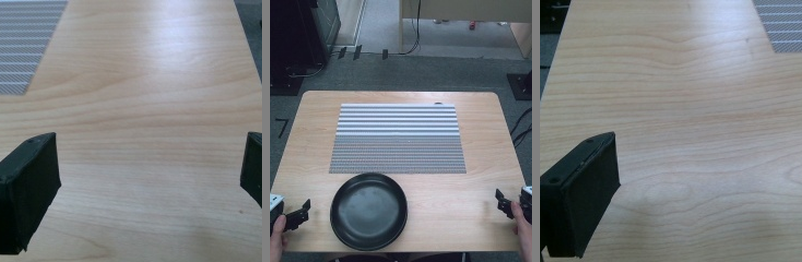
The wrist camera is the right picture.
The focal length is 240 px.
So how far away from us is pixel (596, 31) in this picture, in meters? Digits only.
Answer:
0.197
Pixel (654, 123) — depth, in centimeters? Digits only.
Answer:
14.8
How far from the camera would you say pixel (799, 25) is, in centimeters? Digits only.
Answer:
19.5
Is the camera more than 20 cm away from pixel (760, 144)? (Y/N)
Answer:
N
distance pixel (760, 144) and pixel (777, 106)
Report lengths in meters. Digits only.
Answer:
0.033
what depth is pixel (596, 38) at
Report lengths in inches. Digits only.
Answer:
7.6
